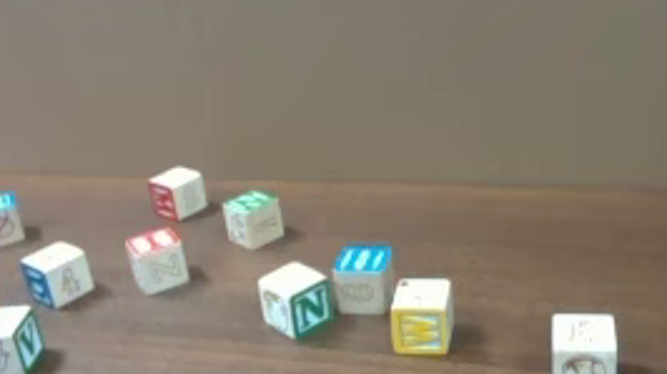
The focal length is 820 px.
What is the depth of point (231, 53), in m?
0.660
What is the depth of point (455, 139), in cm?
64.3
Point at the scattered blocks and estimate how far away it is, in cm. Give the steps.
Location: (294, 302)
Opposite edges: (265, 316), (330, 283)
Span in pixels = √((330 − 265)² + (316 − 283)²) = 73 px
True span ≈ 4.3 cm
Depth = focal length × true span / span in pixels = 820 × 4.3 / 73 = 48.3 cm
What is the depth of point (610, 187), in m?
0.626
